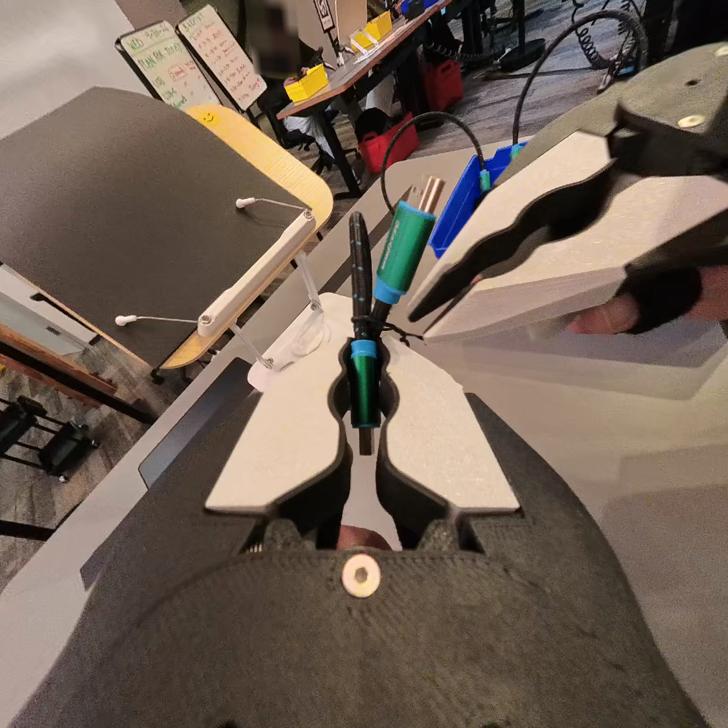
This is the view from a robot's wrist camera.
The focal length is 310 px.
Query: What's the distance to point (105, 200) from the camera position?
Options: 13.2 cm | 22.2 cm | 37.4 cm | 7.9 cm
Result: 37.4 cm
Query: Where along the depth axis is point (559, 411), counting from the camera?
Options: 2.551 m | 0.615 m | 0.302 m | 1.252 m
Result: 0.302 m
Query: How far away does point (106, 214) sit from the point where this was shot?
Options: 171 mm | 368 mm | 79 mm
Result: 368 mm
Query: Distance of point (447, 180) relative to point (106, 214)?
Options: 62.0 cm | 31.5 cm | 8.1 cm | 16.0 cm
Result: 62.0 cm
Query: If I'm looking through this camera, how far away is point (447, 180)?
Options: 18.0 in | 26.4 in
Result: 26.4 in
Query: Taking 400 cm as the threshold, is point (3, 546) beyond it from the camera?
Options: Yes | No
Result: No
